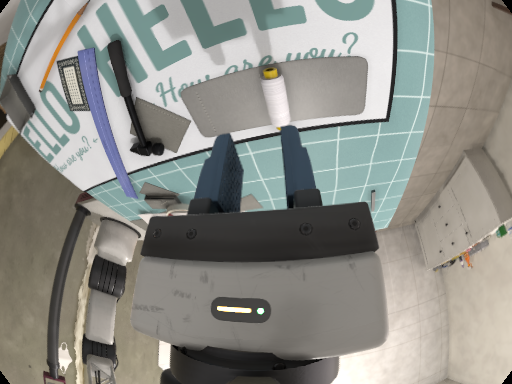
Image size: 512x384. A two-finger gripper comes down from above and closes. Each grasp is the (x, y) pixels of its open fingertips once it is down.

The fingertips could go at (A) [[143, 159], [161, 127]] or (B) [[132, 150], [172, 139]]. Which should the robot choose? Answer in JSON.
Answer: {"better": "A", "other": "off_balance"}

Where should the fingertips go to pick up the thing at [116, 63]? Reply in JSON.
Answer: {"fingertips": [[121, 102], [142, 100]]}

